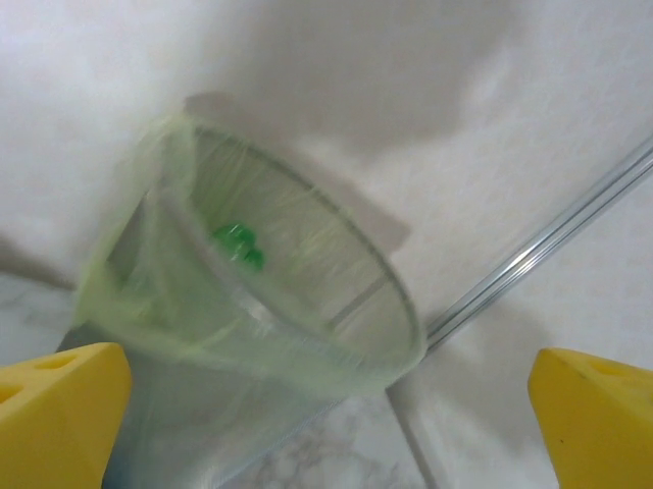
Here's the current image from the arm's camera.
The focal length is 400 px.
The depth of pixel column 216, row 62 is 14.4 inches.
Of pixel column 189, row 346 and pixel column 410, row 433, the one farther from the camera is pixel column 410, row 433.
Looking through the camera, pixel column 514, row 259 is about 28.7 inches away.
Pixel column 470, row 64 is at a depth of 17.5 inches.
